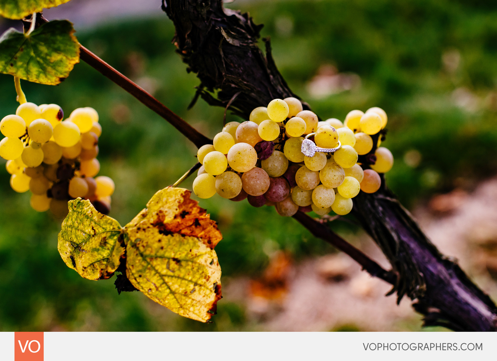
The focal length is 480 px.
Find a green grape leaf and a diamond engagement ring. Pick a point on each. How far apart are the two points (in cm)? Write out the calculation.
Green grape leaf: at (175, 254), depth ≈ 25.2 cm
Diamond engagement ring: at (313, 148), depth ≈ 24.5 cm
Gap in the image plane ≈ 9.0 cm
Depth gap = 25.2 - 24.5 = 0.7 cm
Straight-line distance = √(gap in the image plane² + depth gap²) = √(9.0² + 0.7²) = 9.0 cm
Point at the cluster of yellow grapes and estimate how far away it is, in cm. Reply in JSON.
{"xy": [287, 167], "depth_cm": 26.1}
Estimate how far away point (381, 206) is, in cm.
31.0
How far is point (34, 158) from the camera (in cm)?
28.3
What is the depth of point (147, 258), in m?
0.251
